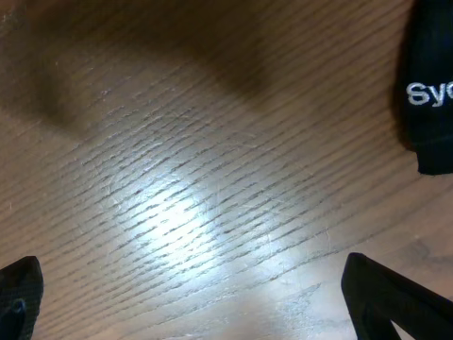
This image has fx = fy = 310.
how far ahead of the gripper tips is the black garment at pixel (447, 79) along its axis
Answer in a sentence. Along the tool axis, the black garment at pixel (447, 79) sits beyond the tool tip by 5.5 centimeters.
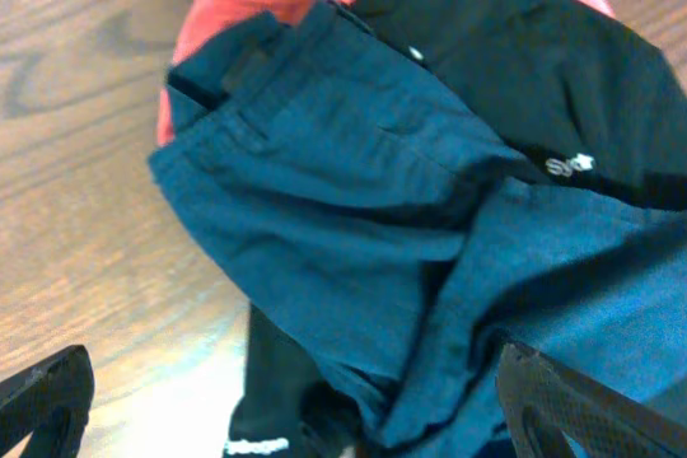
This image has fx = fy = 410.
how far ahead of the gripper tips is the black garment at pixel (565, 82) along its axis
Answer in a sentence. Along the tool axis, the black garment at pixel (565, 82) sits beyond the tool tip by 26.7 centimeters.
